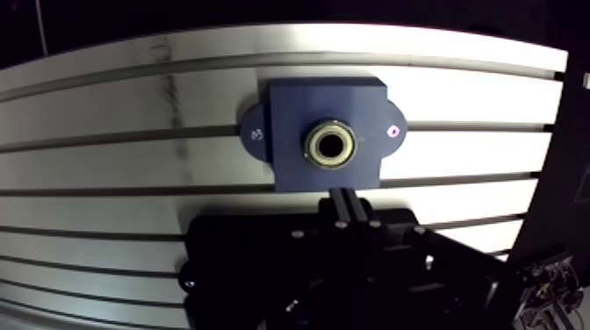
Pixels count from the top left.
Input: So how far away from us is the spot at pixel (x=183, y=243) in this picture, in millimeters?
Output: It's about 292 millimeters away.
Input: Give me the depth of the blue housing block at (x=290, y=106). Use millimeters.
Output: Somewhere near 207 millimeters.
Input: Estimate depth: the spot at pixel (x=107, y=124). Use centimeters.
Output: The spot at pixel (x=107, y=124) sits about 23.4 centimeters away.
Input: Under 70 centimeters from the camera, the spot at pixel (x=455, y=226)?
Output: Yes.
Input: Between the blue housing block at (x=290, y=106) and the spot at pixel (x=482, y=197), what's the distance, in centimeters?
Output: About 20.3 centimeters apart.
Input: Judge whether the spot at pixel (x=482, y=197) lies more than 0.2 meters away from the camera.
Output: Yes.
